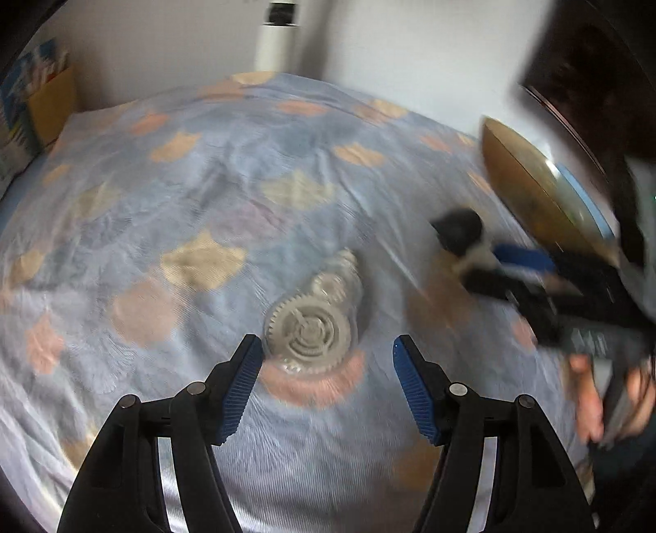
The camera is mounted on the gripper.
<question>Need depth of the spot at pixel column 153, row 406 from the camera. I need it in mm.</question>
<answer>Approx. 64mm</answer>
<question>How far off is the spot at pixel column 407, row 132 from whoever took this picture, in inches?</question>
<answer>Approx. 11in</answer>
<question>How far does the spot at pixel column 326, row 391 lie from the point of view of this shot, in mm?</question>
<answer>Approx. 120mm</answer>
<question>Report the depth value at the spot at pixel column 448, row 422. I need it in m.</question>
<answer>Approx. 0.06m</answer>
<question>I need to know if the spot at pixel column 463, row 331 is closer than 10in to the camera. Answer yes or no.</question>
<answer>Yes</answer>
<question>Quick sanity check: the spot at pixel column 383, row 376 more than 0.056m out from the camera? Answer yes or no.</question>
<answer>Yes</answer>
